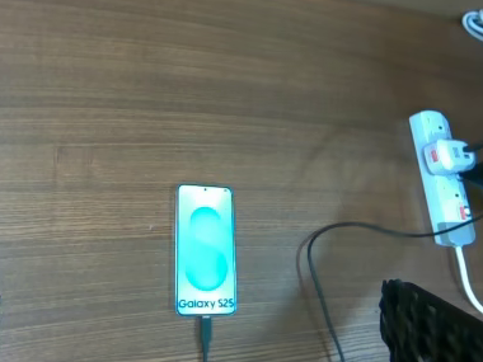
Width-wise, the small rectangular smartphone near [205, 212] comes in at 72 millimeters.
The span of the small rectangular smartphone near [205, 212] along its longest direction is 146 millimeters.
The depth of the small rectangular smartphone near [205, 212] is 486 millimeters.
